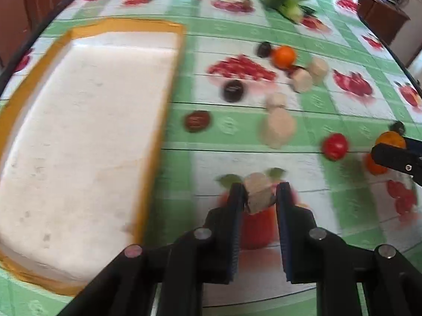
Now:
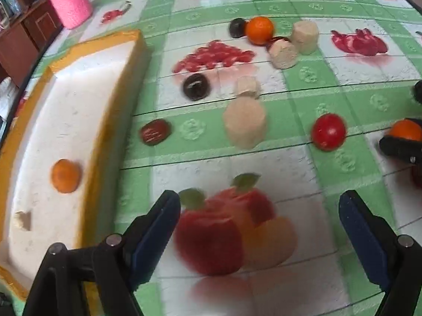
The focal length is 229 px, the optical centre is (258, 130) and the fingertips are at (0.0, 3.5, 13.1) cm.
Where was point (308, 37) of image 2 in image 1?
[322, 72]
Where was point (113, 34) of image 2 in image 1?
[153, 20]
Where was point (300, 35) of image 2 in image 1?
[317, 69]
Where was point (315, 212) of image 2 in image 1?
[325, 203]
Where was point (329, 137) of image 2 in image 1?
[338, 150]
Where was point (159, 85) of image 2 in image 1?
[195, 81]
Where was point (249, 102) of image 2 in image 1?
[285, 114]
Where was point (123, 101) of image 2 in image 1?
[171, 87]
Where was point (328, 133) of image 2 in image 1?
[336, 146]
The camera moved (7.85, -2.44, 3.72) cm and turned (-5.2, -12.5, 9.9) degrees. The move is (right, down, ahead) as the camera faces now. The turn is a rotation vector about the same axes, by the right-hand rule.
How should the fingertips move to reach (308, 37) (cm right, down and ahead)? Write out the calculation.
Same point in image 1: (322, 72)
Lens distortion: small
With the camera's turn undone = (322, 72) rotated by (5.2, 12.5, -9.9) degrees = (368, 27)
Disparity in x = 368 - 308 = 60 px
Pixels from centre = 368 - 258 = 110 px
Depth = (focal length * move right - pixels from centre * move ahead) / disparity = (229 * 7.85 - 110 * 3.72) / 60 = (1797.65 - 409.2) / 60 = 1388.45 / 60 = 23.1 cm
Right of the camera ~ 5.5 cm
Down from the camera ~ -10.2 cm
Offset = (right, down, depth) - fingertips = (5.5, -10.2, 23.1) - (0.0, 3.5, 13.1) = (5.5, -13.7, 10.0) cm
Between the fingers? no
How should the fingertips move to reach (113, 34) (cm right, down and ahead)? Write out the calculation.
Same point in image 1: (153, 20)
Lens distortion: too large to triangulate
Depth ~ 21.9 cm
Right of the camera ~ -17.7 cm
Down from the camera ~ -11.6 cm
Offset = (right, down, depth) - fingertips = (-17.7, -11.6, 21.9) - (0.0, 3.5, 13.1) = (-17.7, -15.1, 8.8) cm
Between the fingers? no
